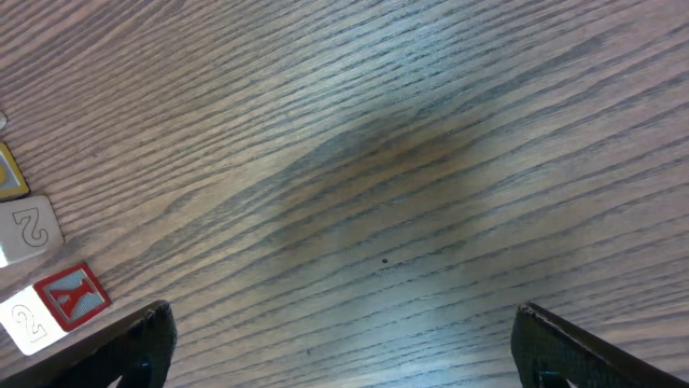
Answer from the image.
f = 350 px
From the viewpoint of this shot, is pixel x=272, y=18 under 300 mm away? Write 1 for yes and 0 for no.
1
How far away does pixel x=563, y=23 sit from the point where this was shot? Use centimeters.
13.5 cm
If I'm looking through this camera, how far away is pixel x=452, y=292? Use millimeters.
164 mm
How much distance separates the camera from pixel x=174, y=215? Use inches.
7.1 in
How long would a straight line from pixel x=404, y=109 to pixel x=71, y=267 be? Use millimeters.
194 mm
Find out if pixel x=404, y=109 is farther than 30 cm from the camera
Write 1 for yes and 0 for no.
0
